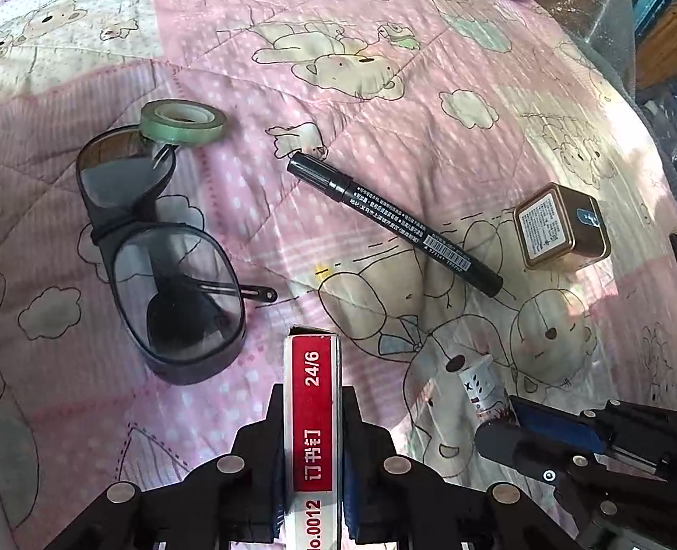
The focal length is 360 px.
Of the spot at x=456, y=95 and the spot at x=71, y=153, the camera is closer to the spot at x=71, y=153.
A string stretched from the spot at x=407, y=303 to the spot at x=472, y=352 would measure 0.047 m.
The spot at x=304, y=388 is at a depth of 0.085 m.
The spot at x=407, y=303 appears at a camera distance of 0.183 m.
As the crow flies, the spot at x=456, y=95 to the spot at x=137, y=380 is 0.302 m.
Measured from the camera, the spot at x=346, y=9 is 0.274 m away.
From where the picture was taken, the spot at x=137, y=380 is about 0.135 m away.
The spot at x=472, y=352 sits 0.185 m from the camera.
